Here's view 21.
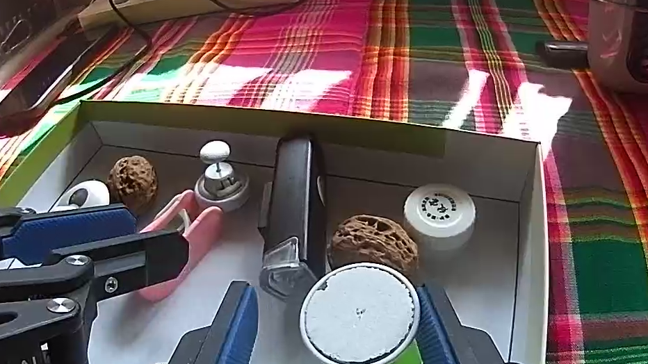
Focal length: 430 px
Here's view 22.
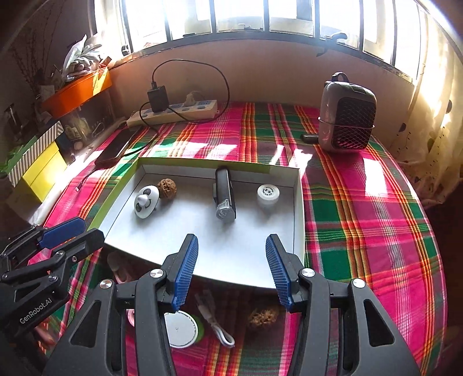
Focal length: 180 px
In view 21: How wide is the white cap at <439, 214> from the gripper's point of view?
1.0 inches
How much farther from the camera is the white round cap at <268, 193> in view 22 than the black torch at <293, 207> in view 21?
2.2 inches
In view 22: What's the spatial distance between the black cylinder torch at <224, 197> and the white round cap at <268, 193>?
2.0 inches
